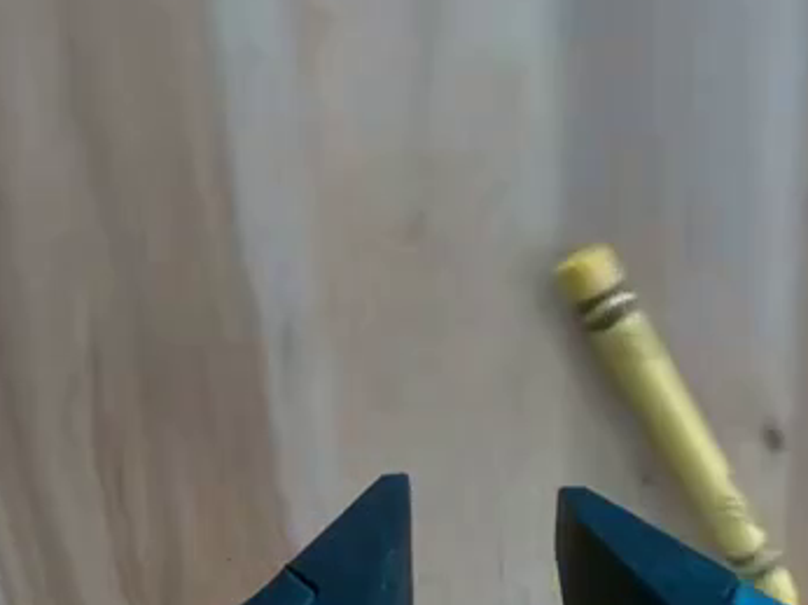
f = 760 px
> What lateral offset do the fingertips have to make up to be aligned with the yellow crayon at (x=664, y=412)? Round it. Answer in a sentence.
My estimate is 3 cm to the right.
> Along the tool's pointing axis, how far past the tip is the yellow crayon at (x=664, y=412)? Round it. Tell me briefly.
About 4 cm.
